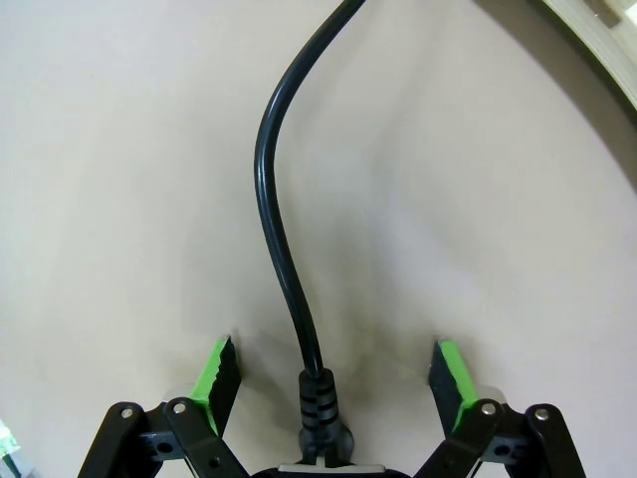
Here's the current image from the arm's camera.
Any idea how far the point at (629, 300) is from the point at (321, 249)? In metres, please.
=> 0.164 metres
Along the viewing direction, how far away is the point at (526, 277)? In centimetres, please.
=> 14.1 centimetres
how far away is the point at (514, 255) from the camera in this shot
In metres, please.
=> 0.141 metres
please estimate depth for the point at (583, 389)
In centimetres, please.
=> 13.9 centimetres
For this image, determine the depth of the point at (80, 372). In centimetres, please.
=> 15.4 centimetres
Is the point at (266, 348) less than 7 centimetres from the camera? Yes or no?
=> no
